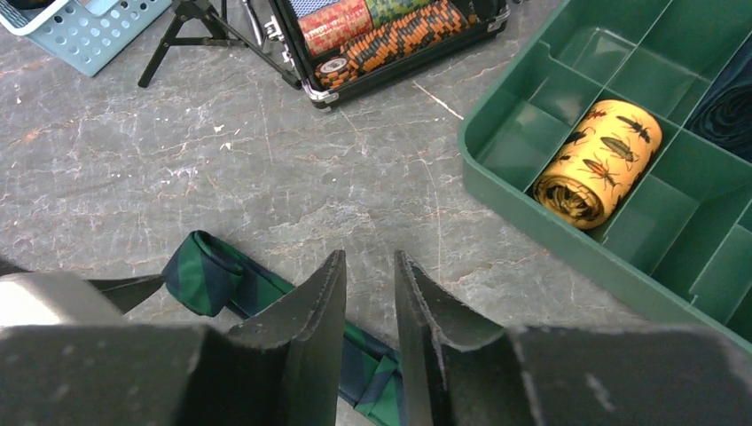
**Question:** If the small roll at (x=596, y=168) were picked up and set down at the dark green-and-navy plaid fabric necktie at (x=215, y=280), which way would it have moved across the image: left or right? Return JSON.
**Answer:** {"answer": "left"}

**Question:** Ignoring left and right, is the small roll up or down from the dark green-and-navy plaid fabric necktie in the picture? Return JSON.
**Answer:** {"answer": "up"}

